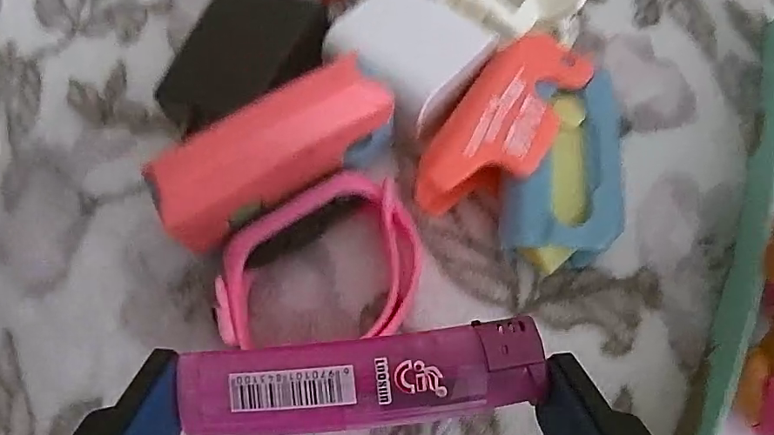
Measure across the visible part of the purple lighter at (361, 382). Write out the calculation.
True size ≈ 1.8 cm
Endpoints: (357, 340), (366, 427)
Size in the image = √((366 - 357)² + (427 - 340)²) = 87 px
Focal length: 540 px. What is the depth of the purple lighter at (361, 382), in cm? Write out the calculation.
Depth = focal length · true size / size in the image = 540 · 1.8 / 87 = 11.2 cm
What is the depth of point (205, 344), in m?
0.154
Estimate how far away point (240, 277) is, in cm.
14.8
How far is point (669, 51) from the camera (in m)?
0.186
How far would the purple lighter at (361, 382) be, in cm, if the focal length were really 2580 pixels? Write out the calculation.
Depth = focal length · true size / size in the image = 2580 · 1.8 / 87 = 53.4 cm
